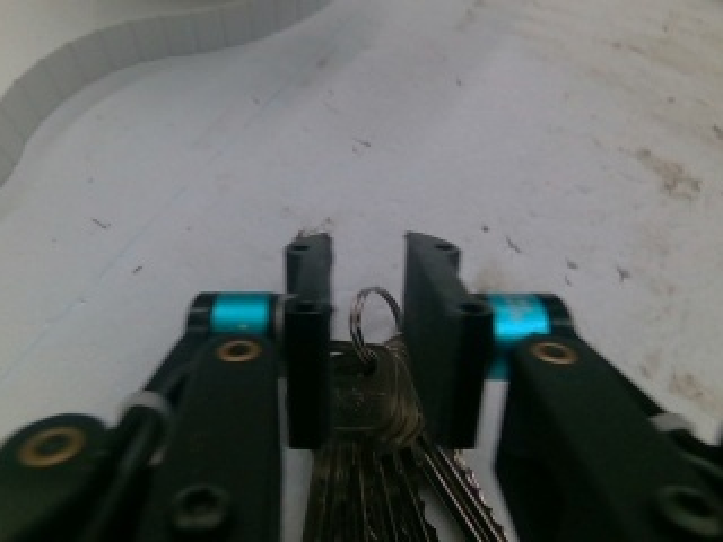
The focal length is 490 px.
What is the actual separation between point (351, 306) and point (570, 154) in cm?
9.0

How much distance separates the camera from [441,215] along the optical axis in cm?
14.4

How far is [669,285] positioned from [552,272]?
0.032 m

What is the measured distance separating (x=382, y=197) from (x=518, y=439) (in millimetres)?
88

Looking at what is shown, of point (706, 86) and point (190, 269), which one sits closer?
point (190, 269)

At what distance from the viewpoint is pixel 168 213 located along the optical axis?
0.136m

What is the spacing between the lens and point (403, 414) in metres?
0.105

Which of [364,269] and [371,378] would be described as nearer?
[371,378]

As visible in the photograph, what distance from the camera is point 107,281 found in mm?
124

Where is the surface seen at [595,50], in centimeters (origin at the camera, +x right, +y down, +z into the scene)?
(8.8, -8.3, 19.1)

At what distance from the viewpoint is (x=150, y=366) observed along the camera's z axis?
11.4 centimetres

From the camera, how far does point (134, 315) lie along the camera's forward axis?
12.0cm

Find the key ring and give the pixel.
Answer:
(373,310)

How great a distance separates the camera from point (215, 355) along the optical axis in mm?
69

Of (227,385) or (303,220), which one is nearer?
(227,385)

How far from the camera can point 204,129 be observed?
0.154 metres

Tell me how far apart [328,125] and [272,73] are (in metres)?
0.032

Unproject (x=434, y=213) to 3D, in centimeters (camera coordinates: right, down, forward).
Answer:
(2.1, -1.7, 14.5)
